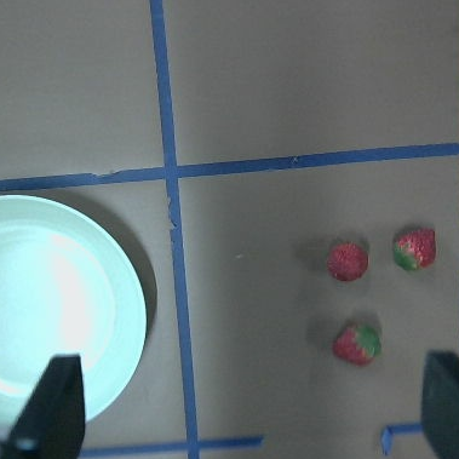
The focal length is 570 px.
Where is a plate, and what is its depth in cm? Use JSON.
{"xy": [16, 280], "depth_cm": 46.5}
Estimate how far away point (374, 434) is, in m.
0.498
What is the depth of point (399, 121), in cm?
44.7
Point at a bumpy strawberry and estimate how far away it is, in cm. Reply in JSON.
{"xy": [414, 246], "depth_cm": 43.9}
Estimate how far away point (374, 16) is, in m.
0.432
